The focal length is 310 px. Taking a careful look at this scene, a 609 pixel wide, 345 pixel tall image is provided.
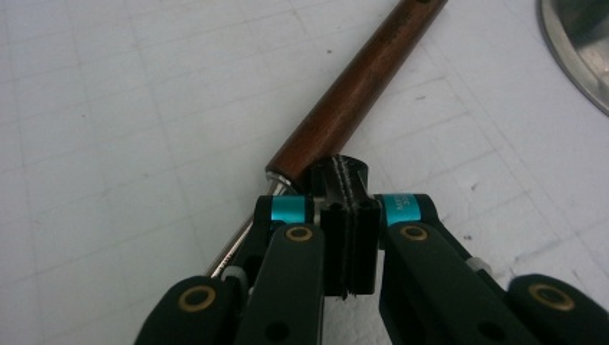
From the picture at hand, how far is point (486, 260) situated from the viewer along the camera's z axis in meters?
0.106

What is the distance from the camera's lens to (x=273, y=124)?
12.1 cm

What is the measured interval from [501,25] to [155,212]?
17.6 centimetres

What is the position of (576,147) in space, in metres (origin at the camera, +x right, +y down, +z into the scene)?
(0.112, -0.010, 0.127)

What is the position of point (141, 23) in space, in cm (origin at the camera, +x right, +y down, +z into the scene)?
(-7.1, -6.5, 13.5)

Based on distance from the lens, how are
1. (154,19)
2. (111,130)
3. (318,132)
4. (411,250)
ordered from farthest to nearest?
1. (154,19)
2. (111,130)
3. (318,132)
4. (411,250)

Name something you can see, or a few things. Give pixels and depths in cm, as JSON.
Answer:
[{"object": "handle", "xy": [359, 86], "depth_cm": 11.3}]

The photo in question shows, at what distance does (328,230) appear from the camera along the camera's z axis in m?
0.074

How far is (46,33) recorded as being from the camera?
0.130 meters

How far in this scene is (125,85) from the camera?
4.83 inches

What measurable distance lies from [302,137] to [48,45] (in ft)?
0.390

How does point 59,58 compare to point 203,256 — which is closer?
point 203,256

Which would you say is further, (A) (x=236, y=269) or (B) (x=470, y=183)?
(B) (x=470, y=183)

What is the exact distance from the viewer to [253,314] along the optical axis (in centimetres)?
4.7

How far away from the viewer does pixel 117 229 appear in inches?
3.99

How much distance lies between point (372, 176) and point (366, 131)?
0.019 metres

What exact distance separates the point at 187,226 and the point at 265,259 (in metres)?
0.053

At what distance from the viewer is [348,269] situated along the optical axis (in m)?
0.076
